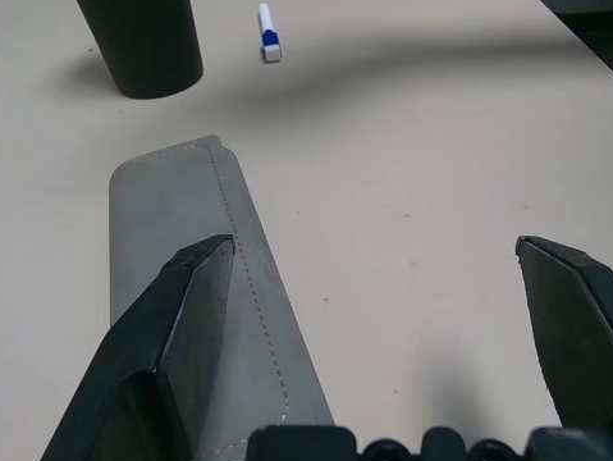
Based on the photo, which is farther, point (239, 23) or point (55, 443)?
point (239, 23)

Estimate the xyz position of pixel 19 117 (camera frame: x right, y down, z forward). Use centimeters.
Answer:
(-18.6, -7.4, 33.7)

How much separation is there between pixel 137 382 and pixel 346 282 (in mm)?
122

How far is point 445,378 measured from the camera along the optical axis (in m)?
0.158

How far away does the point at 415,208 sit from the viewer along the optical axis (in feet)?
0.726

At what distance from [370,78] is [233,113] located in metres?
0.090

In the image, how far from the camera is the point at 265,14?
40.6 centimetres

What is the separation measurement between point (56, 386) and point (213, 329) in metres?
0.095

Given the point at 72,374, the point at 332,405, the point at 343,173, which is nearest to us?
the point at 332,405

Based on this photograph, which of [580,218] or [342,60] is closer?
[580,218]

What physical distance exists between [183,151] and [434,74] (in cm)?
17.3

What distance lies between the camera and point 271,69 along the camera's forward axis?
34.7 centimetres

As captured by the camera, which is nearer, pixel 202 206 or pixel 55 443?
pixel 55 443

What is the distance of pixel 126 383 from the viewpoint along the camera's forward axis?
0.078 meters

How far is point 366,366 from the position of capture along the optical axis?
0.166 m

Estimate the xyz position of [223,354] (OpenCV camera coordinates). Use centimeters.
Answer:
(-2.4, 3.6, 14.8)

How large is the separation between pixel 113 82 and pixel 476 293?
0.298 meters

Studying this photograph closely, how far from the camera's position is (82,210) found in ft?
0.823

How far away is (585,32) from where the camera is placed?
6.306ft

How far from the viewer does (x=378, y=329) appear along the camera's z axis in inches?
6.93

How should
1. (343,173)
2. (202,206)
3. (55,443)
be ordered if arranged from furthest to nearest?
1. (343,173)
2. (202,206)
3. (55,443)

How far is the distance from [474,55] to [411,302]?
0.217m

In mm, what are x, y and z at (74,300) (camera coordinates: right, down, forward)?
(-92, 28, 206)
